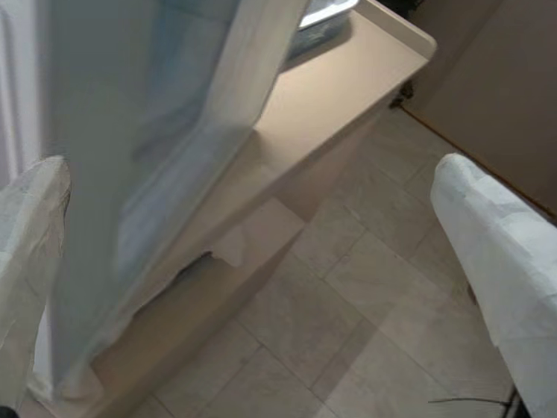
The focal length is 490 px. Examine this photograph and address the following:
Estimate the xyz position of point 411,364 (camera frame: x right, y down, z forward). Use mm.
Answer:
(414, 490, 1602)

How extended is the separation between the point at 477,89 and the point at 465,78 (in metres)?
0.07

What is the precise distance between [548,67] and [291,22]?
6.035 ft

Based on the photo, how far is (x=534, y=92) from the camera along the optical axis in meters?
2.03

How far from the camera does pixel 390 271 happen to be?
5.864ft

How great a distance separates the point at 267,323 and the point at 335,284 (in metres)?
0.30

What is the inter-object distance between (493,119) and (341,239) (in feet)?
3.02

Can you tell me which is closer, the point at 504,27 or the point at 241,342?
the point at 241,342

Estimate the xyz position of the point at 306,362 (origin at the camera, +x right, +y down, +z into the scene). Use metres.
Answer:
(0.077, 0.451, 1.459)

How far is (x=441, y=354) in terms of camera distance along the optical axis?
1.67m

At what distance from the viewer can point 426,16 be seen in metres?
2.08

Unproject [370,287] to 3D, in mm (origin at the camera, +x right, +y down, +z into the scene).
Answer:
(308, 267, 1708)

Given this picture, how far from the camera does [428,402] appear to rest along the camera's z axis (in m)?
1.55

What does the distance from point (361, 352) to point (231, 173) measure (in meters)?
1.16

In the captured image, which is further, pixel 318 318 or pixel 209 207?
pixel 318 318

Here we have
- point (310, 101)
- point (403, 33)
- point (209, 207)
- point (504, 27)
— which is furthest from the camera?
point (504, 27)

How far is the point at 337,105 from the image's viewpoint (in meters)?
0.69

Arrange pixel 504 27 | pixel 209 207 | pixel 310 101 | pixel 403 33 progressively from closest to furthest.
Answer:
1. pixel 209 207
2. pixel 310 101
3. pixel 403 33
4. pixel 504 27

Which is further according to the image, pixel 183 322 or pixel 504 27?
pixel 504 27

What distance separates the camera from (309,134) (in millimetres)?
633

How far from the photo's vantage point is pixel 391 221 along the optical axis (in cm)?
192.8

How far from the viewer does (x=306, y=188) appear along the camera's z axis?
3.742 feet

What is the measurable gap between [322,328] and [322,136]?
40.08 inches
